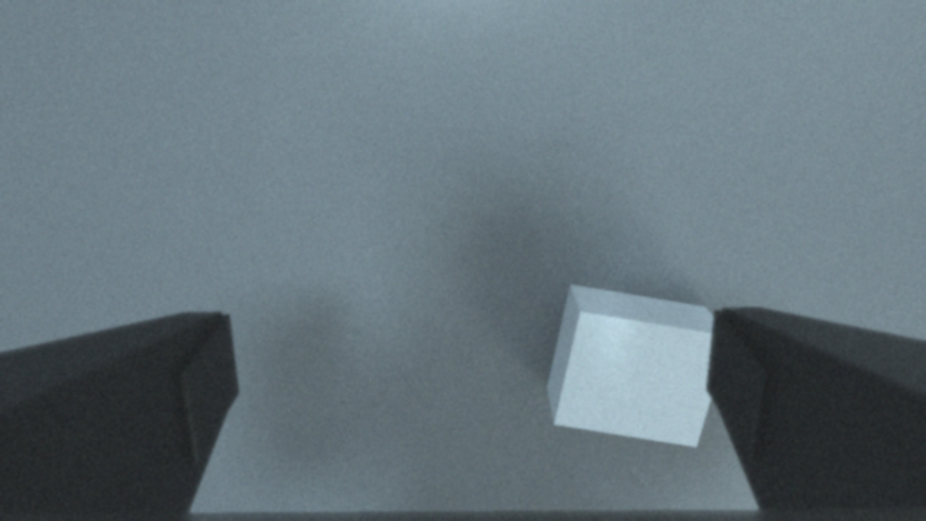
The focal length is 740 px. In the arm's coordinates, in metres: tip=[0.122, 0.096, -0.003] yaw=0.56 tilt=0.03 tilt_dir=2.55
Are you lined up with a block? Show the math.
Block: pixel (631, 366)
Going straight down, the gripper lands at: (474, 206)
Error right in the image ≈ 0.040 m
Error up in the image ≈ -0.037 m
Image right, in the arm's axes = (cos(yaw), sin(yaw)) = (cos(0.56), sin(0.56)) = (0.847, 0.531)
Image up, in the arm's axes = (-sin(yaw), cos(yaw)) = (-0.531, 0.847)
Move = error right × image right + error up × image up = 0.040 × (0.847, 0.531) + (-0.037) × (-0.531, 0.847) = (0.054, -0.010) m
Target = tip + move = (0.122, 0.096) + (0.054, -0.010) = (0.176, 0.086) m
Length of the move = √(0.054² + (-0.010)²) = 0.055 m
Lined up (within 0.02 m)? 0.055 ≥ 0.02, so no
